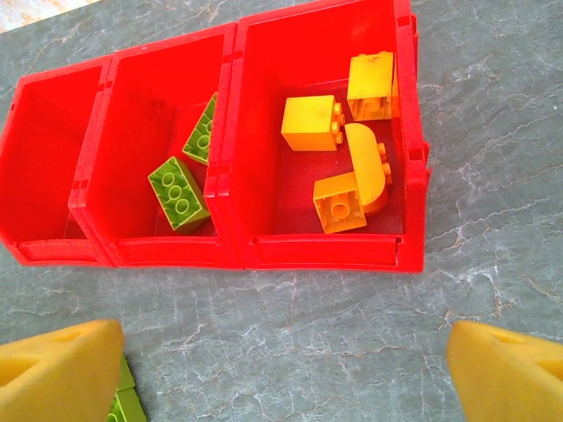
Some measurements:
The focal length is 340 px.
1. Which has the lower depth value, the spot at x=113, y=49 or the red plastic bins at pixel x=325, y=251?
red plastic bins at pixel x=325, y=251
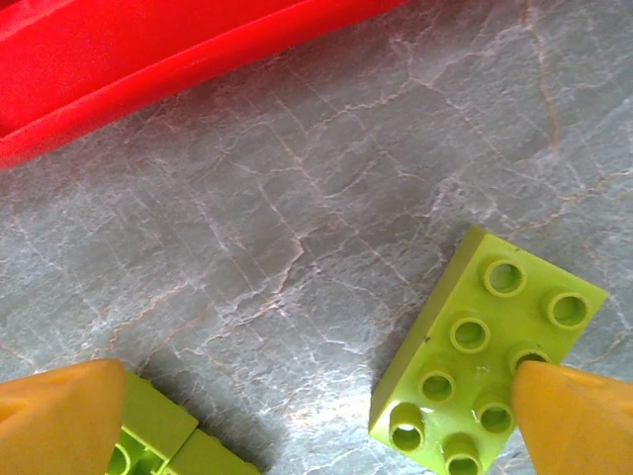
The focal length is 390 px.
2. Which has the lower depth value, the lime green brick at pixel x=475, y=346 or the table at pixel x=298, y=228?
lime green brick
